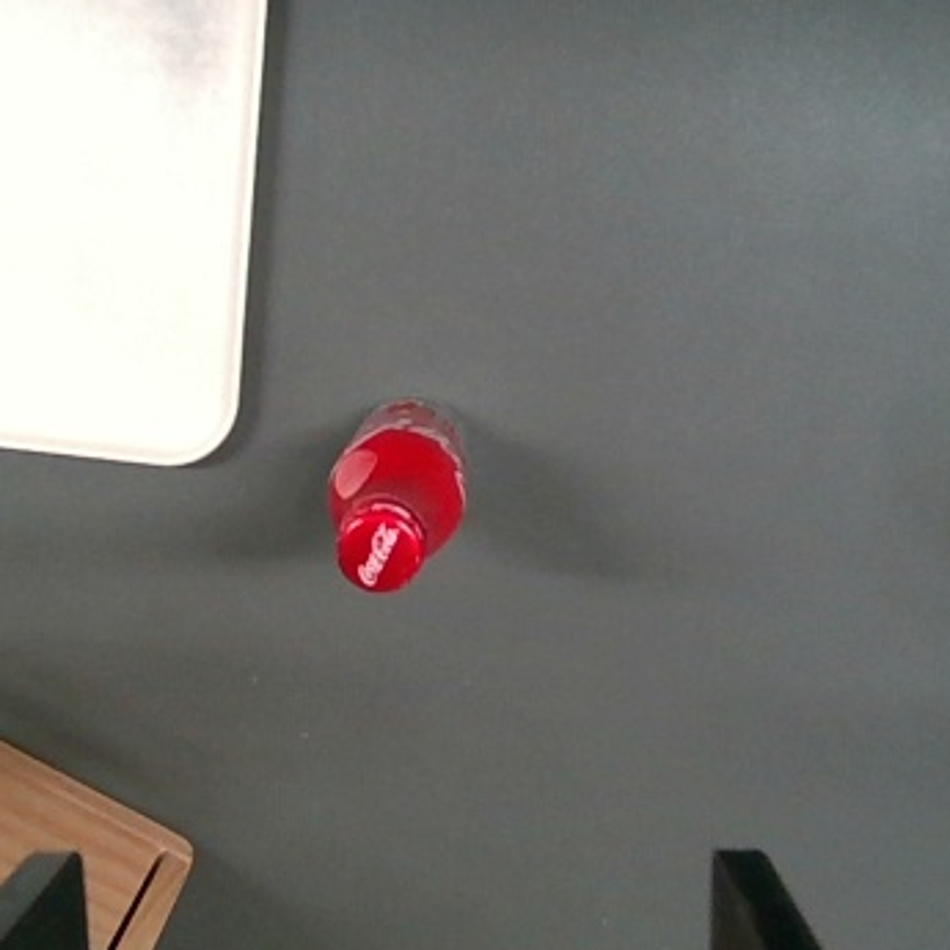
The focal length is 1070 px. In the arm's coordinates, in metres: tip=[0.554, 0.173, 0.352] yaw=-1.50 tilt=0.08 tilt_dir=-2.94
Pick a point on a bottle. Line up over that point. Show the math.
Bottle: pixel (400, 466)
Spot straight below the gripper: (418, 554)
Error right in the picture ≈ -0.008 m
Error up in the picture ≈ 0.020 m
Picture right, in the arm's axes = (cos(yaw), sin(yaw)) = (cos(-1.50), sin(-1.50)) = (0.071, -0.997)
Picture up, in the arm's axes = (-sin(yaw), cos(yaw)) = (0.997, 0.071)
Move = error right × picture right + error up × picture up = -0.008 × (0.071, -0.997) + 0.020 × (0.997, 0.071) = (0.019, 0.009) m
Target = tip + move = (0.554, 0.173) + (0.019, 0.009) = (0.573, 0.182) m
Distance to move = √(0.019² + 0.009²) = 0.021 m
Lined up before the move (within 0.02 m)? 0.021 ≥ 0.02, so no
